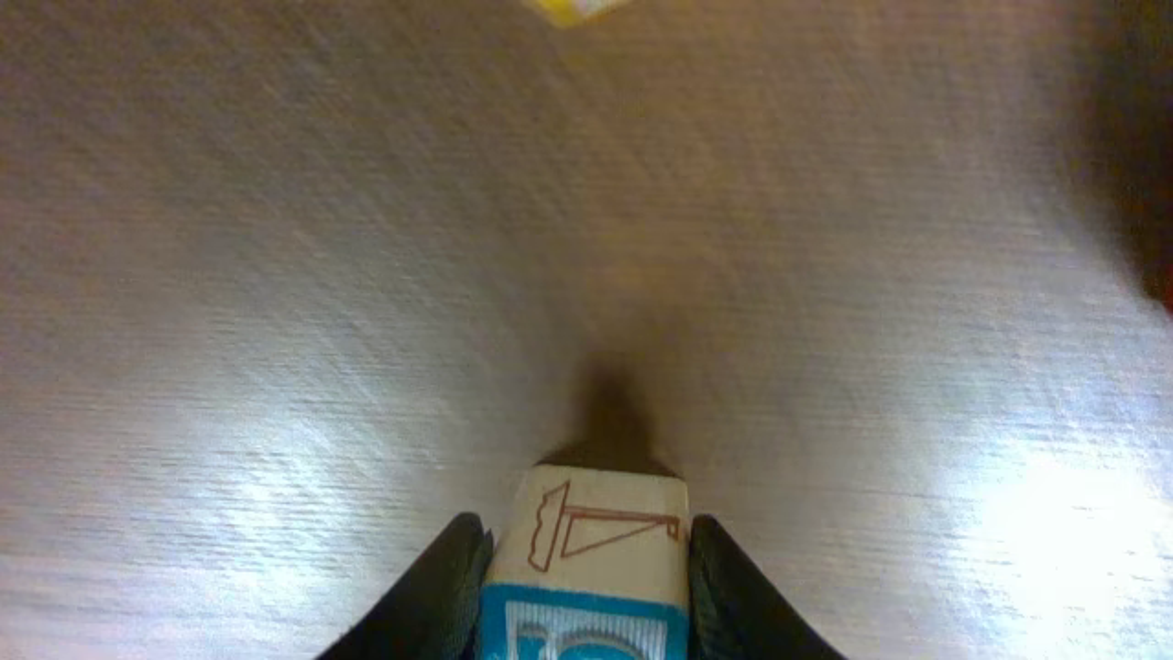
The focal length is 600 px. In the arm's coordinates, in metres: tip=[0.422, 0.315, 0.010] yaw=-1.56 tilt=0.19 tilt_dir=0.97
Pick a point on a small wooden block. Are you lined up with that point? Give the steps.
Small wooden block: pixel (583, 594)
Where the gripper would land: (579, 546)
Error right in the image: about 0.003 m
Error up in the image: about 0.003 m
Image right, in the arm's axes = (cos(yaw), sin(yaw)) = (cos(-1.56), sin(-1.56)) = (0.011, -1.000)
Image up, in the arm's axes = (-sin(yaw), cos(yaw)) = (1.000, 0.011)
Move = error right * image right + error up * image up = 0.003 * (0.011, -1.000) + 0.003 * (1.000, 0.011) = (0.003, -0.003) m
Goal = tip + move = (0.422, 0.315) + (0.003, -0.003) = (0.425, 0.312) m
Length of the move = sqrt(0.003^2 + (-0.003)^2) = 0.004 m
Lined up (within 0.02 m)? 0.004 < 0.02, so yes
